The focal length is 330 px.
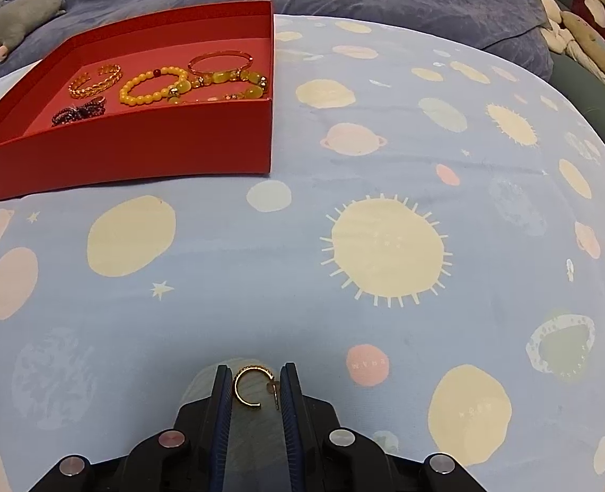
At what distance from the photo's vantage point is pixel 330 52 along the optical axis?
0.304m

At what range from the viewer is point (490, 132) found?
0.250 m

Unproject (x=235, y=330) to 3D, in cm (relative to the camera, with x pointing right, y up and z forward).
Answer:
(-2.8, -3.6, 13.6)

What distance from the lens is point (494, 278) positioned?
0.531ft

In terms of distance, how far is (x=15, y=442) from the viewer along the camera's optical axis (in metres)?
0.088

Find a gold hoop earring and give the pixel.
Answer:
(254,387)

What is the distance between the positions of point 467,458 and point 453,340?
0.183ft

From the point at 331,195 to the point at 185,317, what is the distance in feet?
0.335

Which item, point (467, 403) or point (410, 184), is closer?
point (467, 403)

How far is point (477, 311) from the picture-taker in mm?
150

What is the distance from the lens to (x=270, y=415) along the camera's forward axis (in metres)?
0.116

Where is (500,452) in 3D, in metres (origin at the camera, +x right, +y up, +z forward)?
(0.097, -0.088, 0.110)

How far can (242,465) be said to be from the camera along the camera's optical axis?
0.103 m

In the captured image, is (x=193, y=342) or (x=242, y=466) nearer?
(x=242, y=466)

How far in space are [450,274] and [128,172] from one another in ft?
0.620

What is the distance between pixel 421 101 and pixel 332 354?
235 millimetres

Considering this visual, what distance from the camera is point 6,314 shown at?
0.405ft

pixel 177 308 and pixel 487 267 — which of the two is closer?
pixel 177 308
